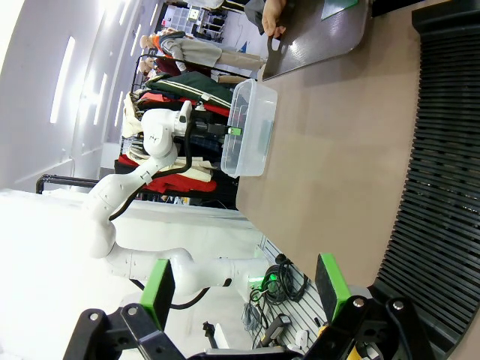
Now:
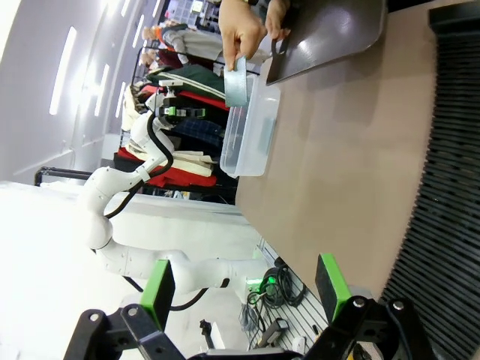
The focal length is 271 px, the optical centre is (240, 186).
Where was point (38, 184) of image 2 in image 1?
[40, 192]
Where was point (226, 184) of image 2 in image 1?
[226, 189]
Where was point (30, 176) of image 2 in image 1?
[31, 184]
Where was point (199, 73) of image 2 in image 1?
[198, 79]
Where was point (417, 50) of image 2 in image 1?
[402, 49]
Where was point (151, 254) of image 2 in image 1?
[154, 257]
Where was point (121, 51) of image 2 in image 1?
[119, 60]
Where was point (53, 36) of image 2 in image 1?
[52, 45]
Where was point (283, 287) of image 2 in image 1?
[284, 283]
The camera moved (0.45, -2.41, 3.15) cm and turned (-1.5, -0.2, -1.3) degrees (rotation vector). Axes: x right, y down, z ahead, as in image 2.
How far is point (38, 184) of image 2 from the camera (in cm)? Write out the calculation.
Same point in image 1: (40, 192)
Lens distortion: too large to triangulate
Estimated depth ≈ 181.3 cm
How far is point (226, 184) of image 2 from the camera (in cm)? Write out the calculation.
Same point in image 1: (226, 189)
Lens distortion: small
Corrected for the turn = (226, 189) rotated by (1.5, 0.2, 1.3) degrees = (227, 182)
Parallax in y = 182 - 184 = -2 px, too small to triangulate
Estimated depth ≈ 225.6 cm
